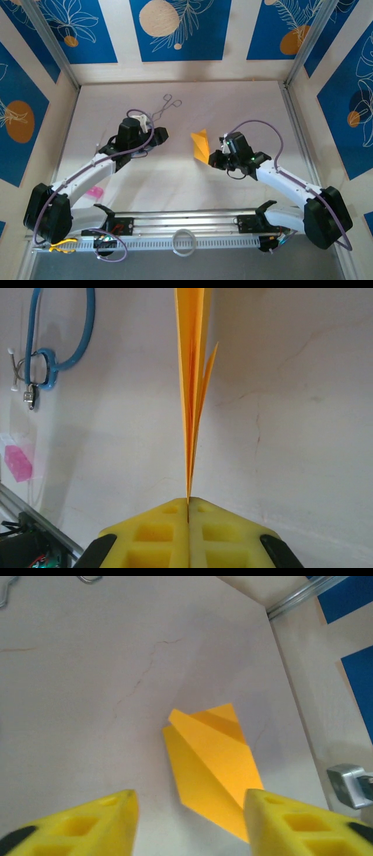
Q: From this vantage point, how far off is pixel (212, 406)? Measure in m.
A: Approx. 0.190 metres
Q: I'm trying to figure out if pixel (166, 442) or the pink slip at (17, 461) is closer to the camera. Which?
A: Pixel (166, 442)
Q: What's the distance to pixel (52, 351) from the camera position? Measure in m.
A: Approx. 0.363 metres
